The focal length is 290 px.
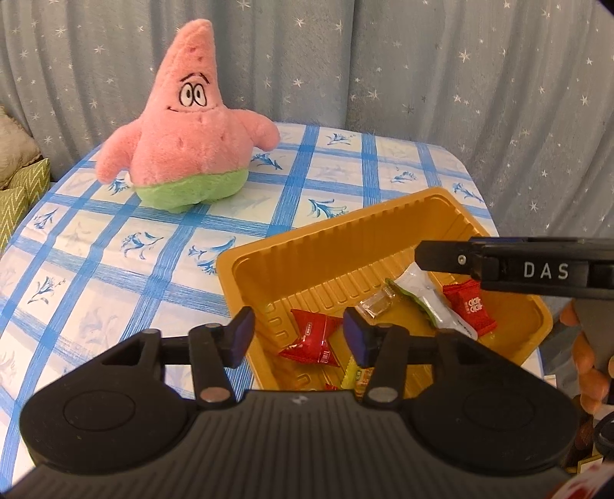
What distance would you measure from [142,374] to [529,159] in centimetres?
88.3

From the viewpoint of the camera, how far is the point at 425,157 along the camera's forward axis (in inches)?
20.15

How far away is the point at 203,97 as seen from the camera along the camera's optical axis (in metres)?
0.306

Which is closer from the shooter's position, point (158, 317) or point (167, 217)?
point (158, 317)

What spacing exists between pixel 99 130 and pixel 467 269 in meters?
0.972

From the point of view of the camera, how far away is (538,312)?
20.6 centimetres

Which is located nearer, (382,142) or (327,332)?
(327,332)

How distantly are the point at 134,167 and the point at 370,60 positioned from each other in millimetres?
514

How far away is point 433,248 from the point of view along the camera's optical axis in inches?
6.23

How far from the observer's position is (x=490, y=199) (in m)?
0.698

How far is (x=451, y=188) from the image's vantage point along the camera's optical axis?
44.4 cm

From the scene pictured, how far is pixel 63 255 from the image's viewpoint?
306 millimetres

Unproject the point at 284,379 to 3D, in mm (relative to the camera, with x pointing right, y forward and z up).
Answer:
(-12, 199, -103)

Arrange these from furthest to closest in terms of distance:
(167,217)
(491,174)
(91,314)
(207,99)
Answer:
(491,174) → (167,217) → (207,99) → (91,314)

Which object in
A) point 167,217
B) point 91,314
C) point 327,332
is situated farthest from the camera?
point 167,217

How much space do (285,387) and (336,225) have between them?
151 mm

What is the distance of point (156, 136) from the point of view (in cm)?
27.7

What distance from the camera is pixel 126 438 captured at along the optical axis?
40mm

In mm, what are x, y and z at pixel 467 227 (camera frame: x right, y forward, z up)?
(188, 282, 17)

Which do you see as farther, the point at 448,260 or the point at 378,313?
the point at 378,313

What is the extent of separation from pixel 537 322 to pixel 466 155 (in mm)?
512

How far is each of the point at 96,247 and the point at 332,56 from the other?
1.666 feet

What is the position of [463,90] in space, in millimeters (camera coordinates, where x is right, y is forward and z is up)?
(355, 482, 331)
